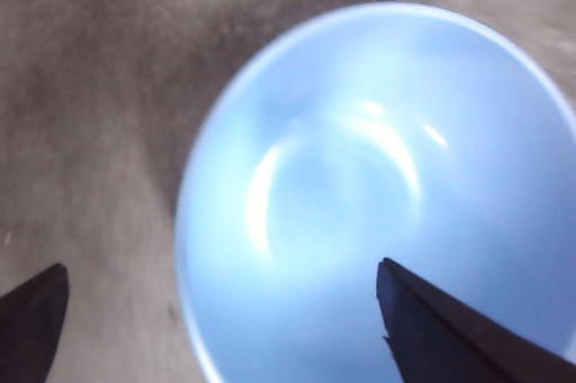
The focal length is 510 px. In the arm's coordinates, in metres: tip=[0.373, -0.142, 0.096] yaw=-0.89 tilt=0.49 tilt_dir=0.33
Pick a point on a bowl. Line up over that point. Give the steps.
Bowl: at (362, 197)
Spot straight below the gripper: (207, 261)
Offset right in the image ≈ 0.063 m
Offset up in the image ≈ 0.019 m
Image right, in the arm's axes = (cos(yaw), sin(yaw)) = (cos(-0.89), sin(-0.89)) = (0.629, -0.777)
Image up, in the arm's axes = (-sin(yaw), cos(yaw)) = (0.777, 0.629)
Move = offset right × image right + offset up × image up = 0.063 × (0.629, -0.777) + 0.019 × (0.777, 0.629) = (0.054, -0.037) m
Goal = tip + move = (0.373, -0.142) + (0.054, -0.037) = (0.427, -0.179) m
Length of the move = √(0.054² + (-0.037)²) = 0.065 m
Lined up before the move (within 0.02 m)? 0.065 ≥ 0.02, so no
